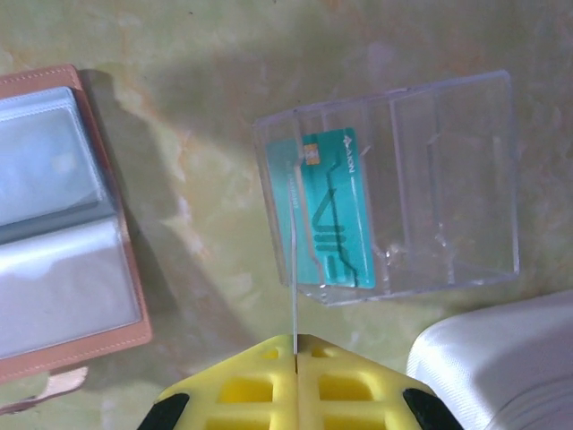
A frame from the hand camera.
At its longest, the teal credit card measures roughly 0.085 m.
